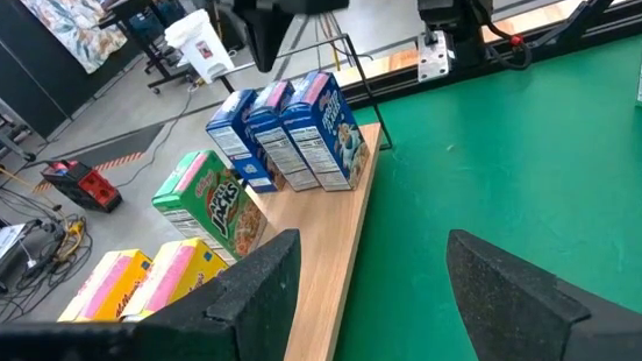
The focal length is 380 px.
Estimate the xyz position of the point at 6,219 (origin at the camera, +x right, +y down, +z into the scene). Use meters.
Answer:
(-2.576, 0.319, 3.199)

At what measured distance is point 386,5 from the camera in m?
3.417

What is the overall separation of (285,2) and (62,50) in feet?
18.755

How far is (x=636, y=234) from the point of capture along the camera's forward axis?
0.317 meters

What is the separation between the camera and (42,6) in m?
4.635

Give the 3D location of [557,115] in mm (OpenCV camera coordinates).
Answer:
(298, -81, 456)

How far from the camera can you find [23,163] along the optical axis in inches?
169.05

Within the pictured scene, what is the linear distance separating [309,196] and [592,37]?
0.462 m

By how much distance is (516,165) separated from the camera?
42.8cm

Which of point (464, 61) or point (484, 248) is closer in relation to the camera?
point (484, 248)

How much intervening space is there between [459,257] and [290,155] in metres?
0.366

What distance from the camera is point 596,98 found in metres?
0.448

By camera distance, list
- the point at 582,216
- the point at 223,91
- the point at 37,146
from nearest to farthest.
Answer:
the point at 582,216, the point at 223,91, the point at 37,146

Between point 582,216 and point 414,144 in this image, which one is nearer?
point 582,216

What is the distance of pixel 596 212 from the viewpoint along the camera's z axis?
0.348 metres

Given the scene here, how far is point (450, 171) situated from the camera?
0.466 meters

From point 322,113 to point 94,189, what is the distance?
2.690 meters

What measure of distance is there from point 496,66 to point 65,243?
2.944 m

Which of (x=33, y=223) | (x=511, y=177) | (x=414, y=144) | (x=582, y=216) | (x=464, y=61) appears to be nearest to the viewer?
(x=582, y=216)

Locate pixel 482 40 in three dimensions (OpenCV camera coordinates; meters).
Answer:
(0.248, -0.216, 0.564)

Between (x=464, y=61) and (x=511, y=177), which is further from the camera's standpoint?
(x=464, y=61)

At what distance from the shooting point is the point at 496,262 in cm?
8.0

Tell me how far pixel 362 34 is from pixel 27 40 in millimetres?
4020
